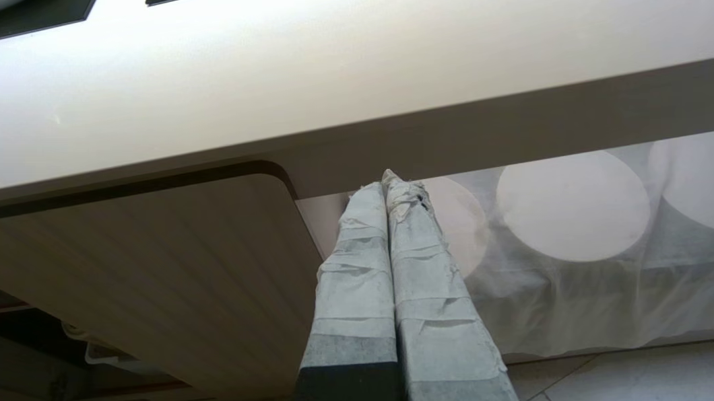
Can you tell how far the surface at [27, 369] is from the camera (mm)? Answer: 972 millimeters
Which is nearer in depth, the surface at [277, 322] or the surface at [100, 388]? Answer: The surface at [277, 322]
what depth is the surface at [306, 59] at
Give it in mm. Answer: 415 millimeters
